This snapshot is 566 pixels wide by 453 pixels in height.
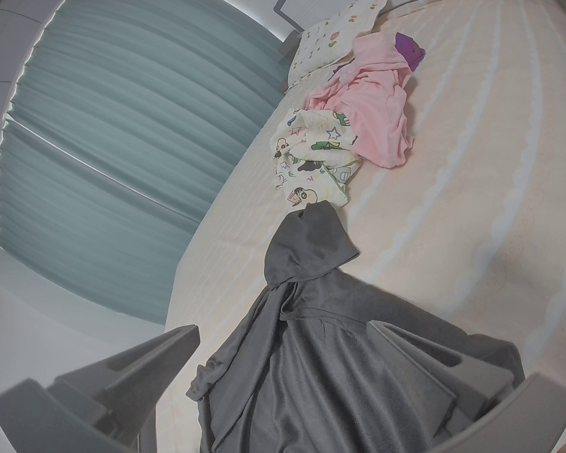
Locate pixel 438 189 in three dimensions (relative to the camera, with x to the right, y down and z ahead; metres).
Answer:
(0.162, -0.040, 0.155)

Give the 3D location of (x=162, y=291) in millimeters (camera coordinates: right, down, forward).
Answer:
(-1380, 739, 1781)

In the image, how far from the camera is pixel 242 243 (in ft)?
1.536

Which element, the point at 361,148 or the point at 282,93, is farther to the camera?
the point at 282,93

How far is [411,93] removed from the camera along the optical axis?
0.761 feet

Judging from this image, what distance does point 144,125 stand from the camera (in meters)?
1.096

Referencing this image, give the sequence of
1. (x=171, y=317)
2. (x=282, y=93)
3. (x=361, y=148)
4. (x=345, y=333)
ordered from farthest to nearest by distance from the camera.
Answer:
1. (x=282, y=93)
2. (x=171, y=317)
3. (x=361, y=148)
4. (x=345, y=333)

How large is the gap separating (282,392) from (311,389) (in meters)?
0.048

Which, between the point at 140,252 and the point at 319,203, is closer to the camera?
the point at 319,203

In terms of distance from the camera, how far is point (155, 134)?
1.163m

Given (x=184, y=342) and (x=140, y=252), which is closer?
(x=184, y=342)

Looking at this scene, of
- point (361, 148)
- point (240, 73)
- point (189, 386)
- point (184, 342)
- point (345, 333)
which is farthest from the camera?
point (240, 73)

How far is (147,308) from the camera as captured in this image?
1791 millimetres

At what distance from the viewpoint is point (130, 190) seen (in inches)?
49.27

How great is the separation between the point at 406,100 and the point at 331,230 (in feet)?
0.855

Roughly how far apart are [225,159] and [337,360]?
1.569 metres

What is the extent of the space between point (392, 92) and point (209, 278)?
635 millimetres

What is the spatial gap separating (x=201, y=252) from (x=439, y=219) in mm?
849

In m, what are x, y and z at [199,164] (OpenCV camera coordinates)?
(-0.689, -0.517, 1.396)

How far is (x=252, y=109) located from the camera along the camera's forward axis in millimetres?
1352

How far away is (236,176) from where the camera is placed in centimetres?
96.7

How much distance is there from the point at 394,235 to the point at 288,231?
0.430 ft

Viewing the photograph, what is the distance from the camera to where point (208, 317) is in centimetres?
43.3
